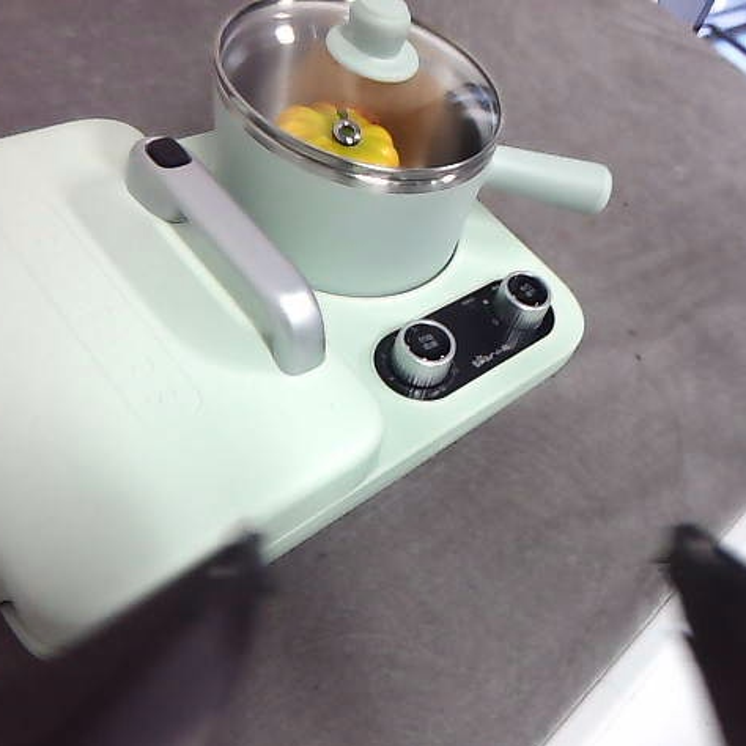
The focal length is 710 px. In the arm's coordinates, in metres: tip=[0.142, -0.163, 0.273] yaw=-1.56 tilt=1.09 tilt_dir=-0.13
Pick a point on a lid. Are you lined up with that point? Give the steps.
Lid: pixel (359, 126)
Where the gripper would land if it went straight down: below the picture
Offset right in the picture ~ -0.034 m
Offset up in the picture ~ 0.277 m
Picture right, in the arm's axes = (cos(yaw), sin(yaw)) = (cos(-1.56), sin(-1.56)) = (0.011, -1.000)
Picture up, in the arm's axes = (-sin(yaw), cos(yaw)) = (1.000, 0.011)
Move = offset right * picture right + offset up * picture up = -0.034 * (0.011, -1.000) + 0.277 * (1.000, 0.011) = (0.277, 0.037) m
Goal = tip + move = (0.142, -0.163) + (0.277, 0.037) = (0.419, -0.126) m
Distance to move = sqrt(0.277**2 + 0.037**2) = 0.279 m
Lined up (within 0.02 m)? 0.279 >= 0.02, so no
